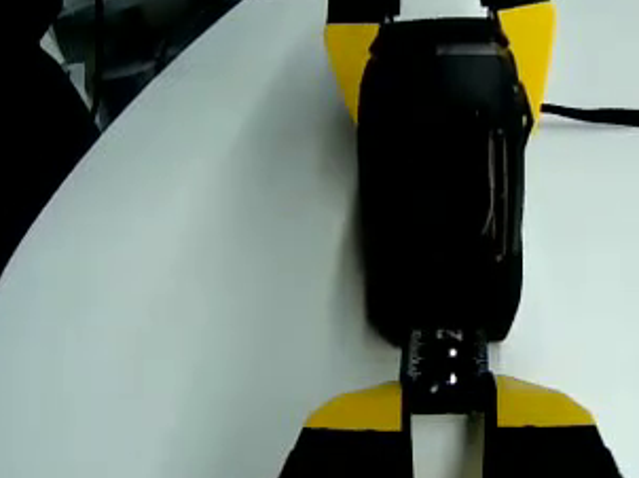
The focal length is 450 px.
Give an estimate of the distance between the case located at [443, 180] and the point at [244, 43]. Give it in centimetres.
Roughly 33.7 centimetres.
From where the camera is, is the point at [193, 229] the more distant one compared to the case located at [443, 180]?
Yes.
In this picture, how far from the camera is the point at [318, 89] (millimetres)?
281 millimetres, roughly.
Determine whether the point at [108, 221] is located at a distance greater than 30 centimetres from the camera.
No.
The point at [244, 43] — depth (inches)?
Roughly 15.1 inches from the viewpoint.
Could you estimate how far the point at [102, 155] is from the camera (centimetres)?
The point at [102, 155] sits about 29.4 centimetres away.
